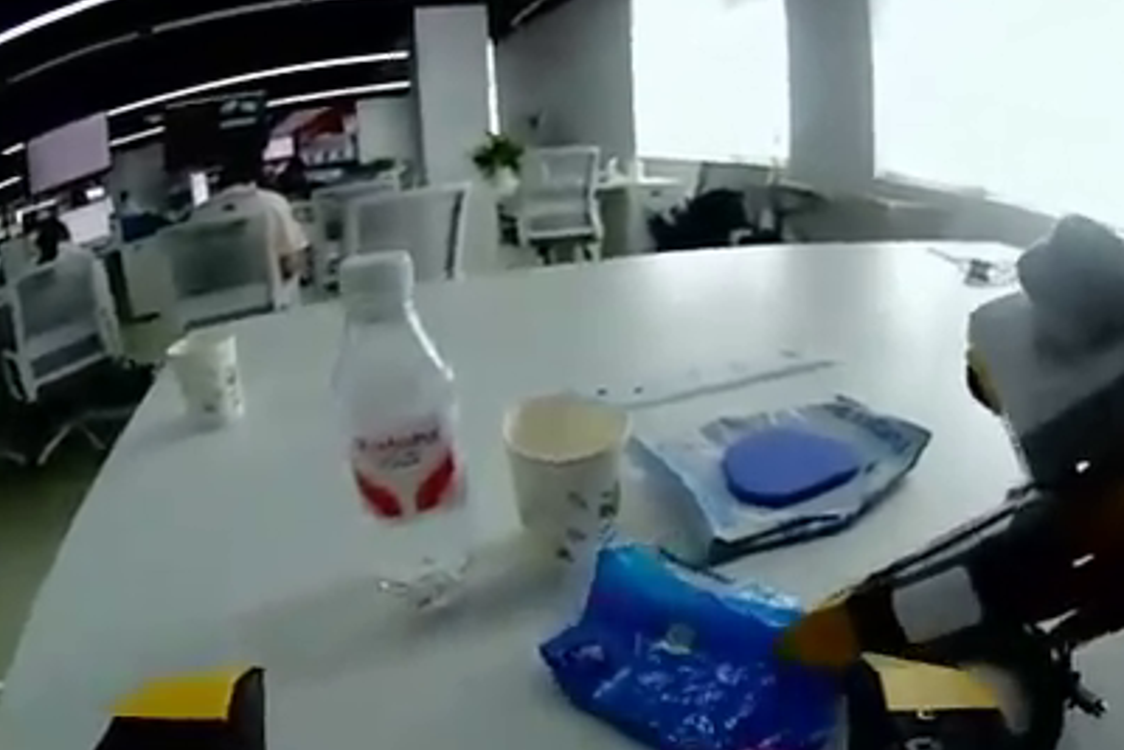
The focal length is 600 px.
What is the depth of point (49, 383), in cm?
187.9
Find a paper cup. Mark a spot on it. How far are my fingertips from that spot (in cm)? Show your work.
Where the fingertips would meet: at (527, 649), depth ≈ 12.4 cm
Paper cup: at (583, 428), depth ≈ 32.5 cm
Ahead = object depth − fingertip depth = 32.5 − 12.4 = 20.1 cm
Right of the fingertips ≈ 2.7 cm
Down from the fingertips ≈ -4.6 cm
Distance = √(ahead² + right² + down²) = √(20.1² + 2.7² + (-4.6)²) = 20.8 cm
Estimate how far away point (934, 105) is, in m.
1.952
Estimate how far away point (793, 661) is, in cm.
20.7
